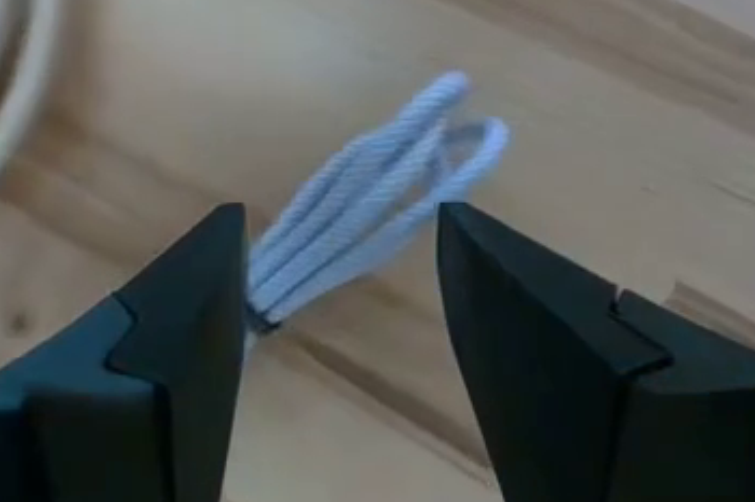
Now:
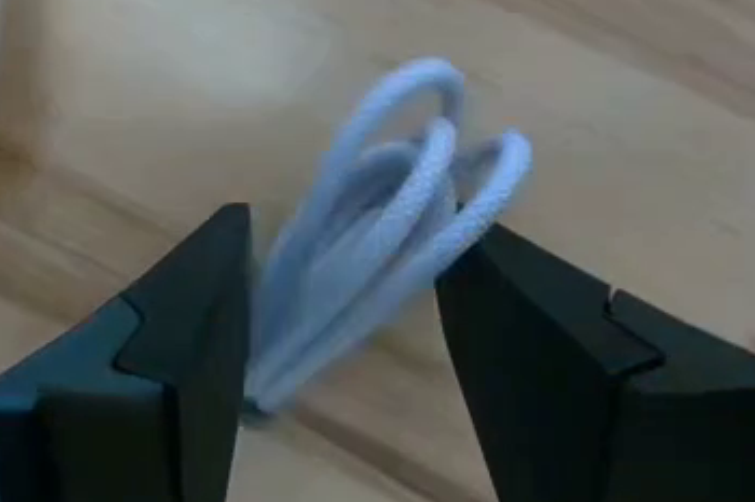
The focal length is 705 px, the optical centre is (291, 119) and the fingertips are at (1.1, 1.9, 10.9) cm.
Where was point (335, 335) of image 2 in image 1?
[325, 276]
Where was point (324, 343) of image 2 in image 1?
[316, 282]
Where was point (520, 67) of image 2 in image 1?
[485, 60]
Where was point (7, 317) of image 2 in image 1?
[66, 255]
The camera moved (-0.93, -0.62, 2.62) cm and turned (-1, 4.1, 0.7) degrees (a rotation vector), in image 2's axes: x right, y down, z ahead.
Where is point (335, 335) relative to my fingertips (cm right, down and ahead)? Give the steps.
Match in image 1: (325, 276)
Lens distortion: small
With the camera's turn undone = (325, 276) rotated by (1, -4.1, -0.7) degrees = (276, 263)
Parallax in y = 263 - 335 = -72 px
Pixels from centre = 263 - 119 = 144 px
Depth = (focal length · move down - pixels from centre · move ahead) / parallax = (705 · (-0.62) - 144 · 2.62) / (-72) = (-437.1 - 377.28) / (-72) = -814.38 / (-72) = 11.3 cm
Right of the camera = (x - centre x) · depth / focal length = (335 - 291) · 11.3 / 705 = 0.7 cm
Down from the camera = (y - centre y) · depth / focal length = (335 - 119) · 11.3 / 705 = 3.5 cm
From the fingertips = (right, down, depth) - fingertips = (0.7, 3.5, 11.3) - (1.1, 1.9, 10.9) = (-0.4, 1.6, 0.4) cm
Is that point where the fingertips would close? maybe
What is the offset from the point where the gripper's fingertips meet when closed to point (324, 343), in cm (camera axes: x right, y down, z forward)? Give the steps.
Match in image 1: (316, 282)
Lens distortion: small
With the camera's turn undone = (316, 282) rotated by (1, -4.1, -0.7) degrees = (267, 269)
Parallax in y = 269 - 343 = -74 px
Pixels from centre = 269 - 119 = 150 px
Depth = (focal length · move down - pixels from centre · move ahead) / parallax = (705 · (-0.62) - 150 · 2.62) / (-74) = (-437.1 - 393) / (-74) = -830.1 / (-74) = 11.2 cm
Right of the camera = (x - centre x) · depth / focal length = (324 - 291) · 11.2 / 705 = 0.5 cm
Down from the camera = (y - centre y) · depth / focal length = (343 - 119) · 11.2 / 705 = 3.6 cm
From the fingertips = (right, down, depth) - fingertips = (0.5, 3.6, 11.2) - (1.1, 1.9, 10.9) = (-0.6, 1.7, 0.3) cm
Is that point where the fingertips would close? maybe
